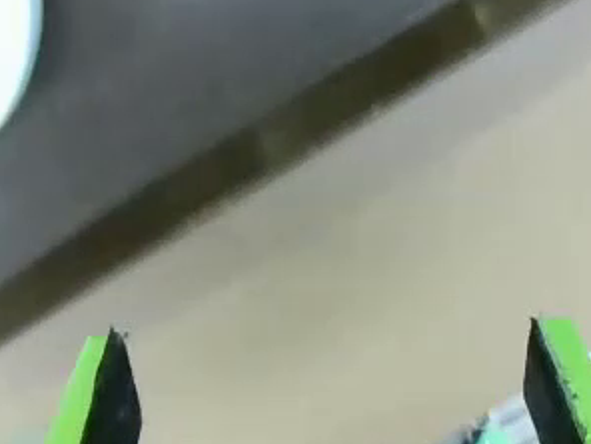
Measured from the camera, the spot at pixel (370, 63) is 27.6 cm away.
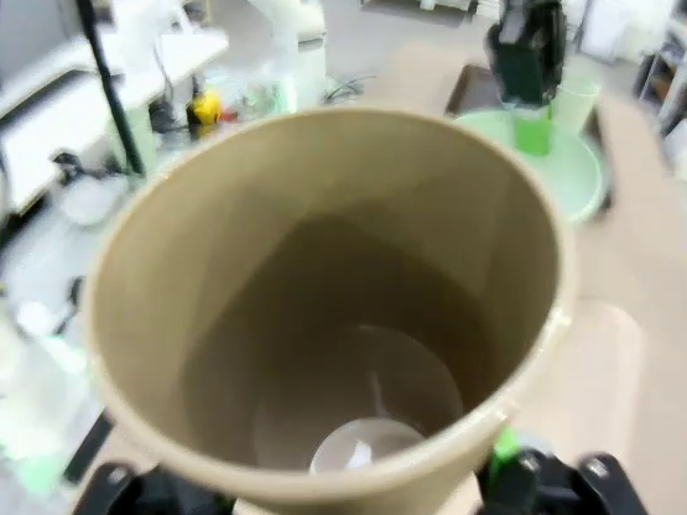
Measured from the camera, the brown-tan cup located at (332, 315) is 15.5 cm away.
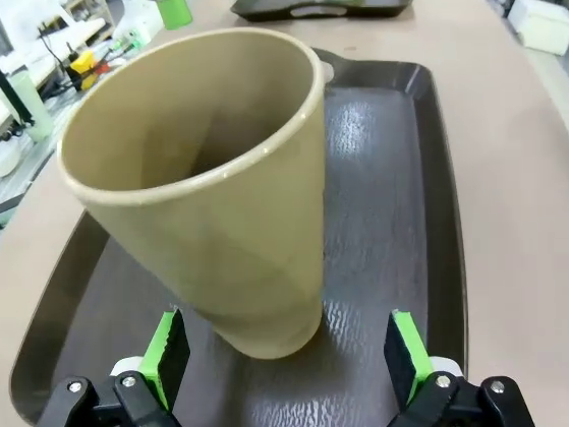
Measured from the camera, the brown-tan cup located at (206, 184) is 7.9 cm away.
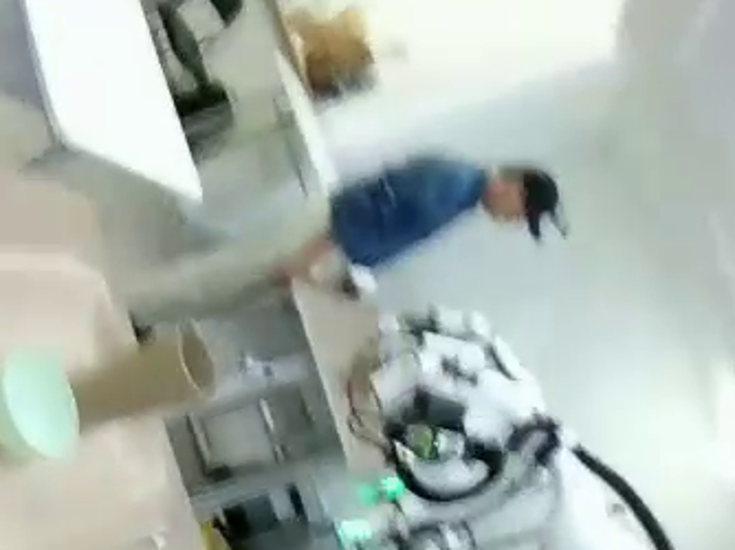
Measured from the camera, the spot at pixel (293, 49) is 423.7 cm away.
